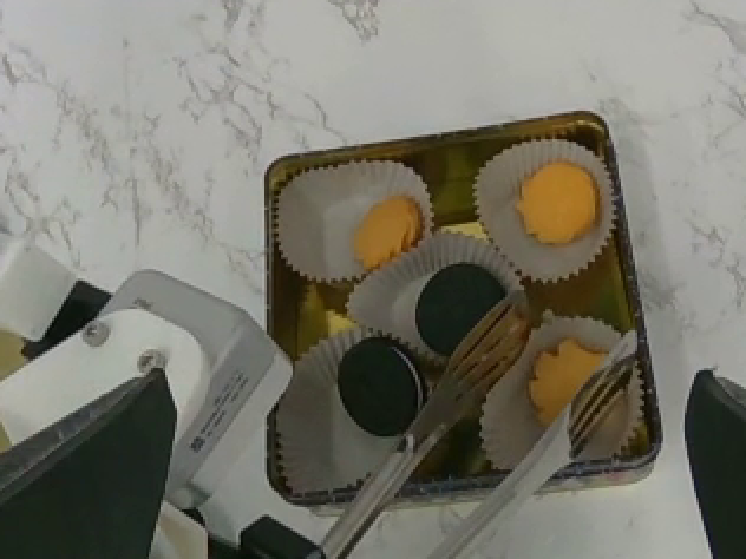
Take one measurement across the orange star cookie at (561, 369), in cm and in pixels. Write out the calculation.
Real size: about 3.5 cm
Opposite edges: (534, 403), (582, 345)
Size in pixels = sqrt((582 - 534)^2 + (403 - 345)^2) = 75 px
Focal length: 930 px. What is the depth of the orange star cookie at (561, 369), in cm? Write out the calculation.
Depth = focal length * real size / size in pixels = 930 * 3.5 / 75 = 43.4 cm
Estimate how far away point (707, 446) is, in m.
0.139
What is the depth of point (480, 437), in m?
0.416
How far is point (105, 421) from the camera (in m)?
0.122
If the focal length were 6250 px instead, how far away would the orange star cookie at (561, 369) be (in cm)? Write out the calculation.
Depth = focal length * real size / size in pixels = 6250 * 3.5 / 75 = 291.7 cm
